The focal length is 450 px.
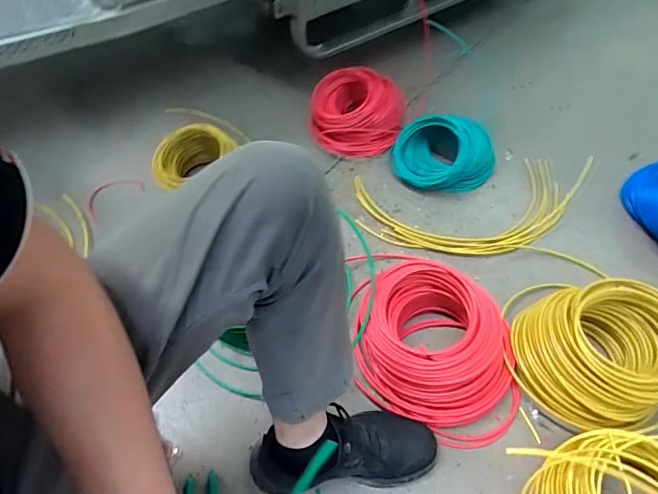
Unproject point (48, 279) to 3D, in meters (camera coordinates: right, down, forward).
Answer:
(-0.187, 0.022, 0.299)

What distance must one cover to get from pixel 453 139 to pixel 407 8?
0.481 metres

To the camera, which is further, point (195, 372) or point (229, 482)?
point (195, 372)

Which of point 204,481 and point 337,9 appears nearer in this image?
point 204,481

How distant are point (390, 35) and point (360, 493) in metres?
1.203

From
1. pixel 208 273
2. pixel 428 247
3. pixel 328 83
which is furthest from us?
pixel 328 83

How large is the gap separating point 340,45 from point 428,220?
56.0 centimetres

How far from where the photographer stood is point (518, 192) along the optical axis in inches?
40.64

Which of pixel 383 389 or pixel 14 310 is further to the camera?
pixel 383 389

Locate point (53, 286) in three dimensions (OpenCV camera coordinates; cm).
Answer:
(-18.5, 2.6, 29.9)

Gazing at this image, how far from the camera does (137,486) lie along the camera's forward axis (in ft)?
0.991

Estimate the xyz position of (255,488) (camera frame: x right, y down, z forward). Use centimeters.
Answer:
(-11.0, 36.0, 66.4)

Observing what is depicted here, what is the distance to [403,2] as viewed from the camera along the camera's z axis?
1311mm

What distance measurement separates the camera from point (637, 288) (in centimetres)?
72.8

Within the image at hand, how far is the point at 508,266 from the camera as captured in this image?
931mm

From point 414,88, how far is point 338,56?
0.237 metres

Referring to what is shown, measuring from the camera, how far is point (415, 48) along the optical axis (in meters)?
1.296

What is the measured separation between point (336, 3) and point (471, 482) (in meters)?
1.098

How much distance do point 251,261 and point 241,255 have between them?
1.1 centimetres

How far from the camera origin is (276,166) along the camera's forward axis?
1.224 feet

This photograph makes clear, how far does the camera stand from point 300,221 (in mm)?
388

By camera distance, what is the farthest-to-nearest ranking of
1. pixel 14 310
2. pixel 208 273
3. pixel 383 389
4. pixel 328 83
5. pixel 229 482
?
pixel 328 83
pixel 383 389
pixel 229 482
pixel 208 273
pixel 14 310

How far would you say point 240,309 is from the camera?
1.306 feet
